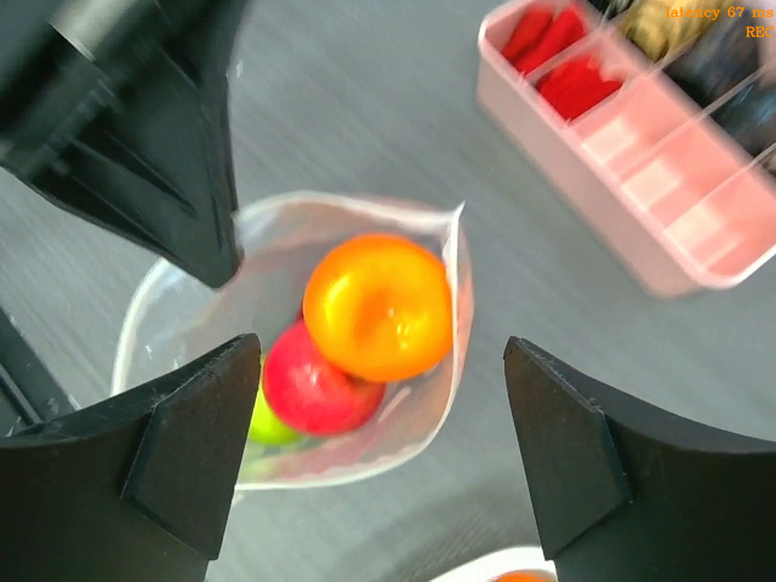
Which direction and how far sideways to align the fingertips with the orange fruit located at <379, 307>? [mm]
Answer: 3 mm to the left, more or less.
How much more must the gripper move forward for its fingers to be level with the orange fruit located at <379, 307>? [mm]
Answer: Around 67 mm forward.
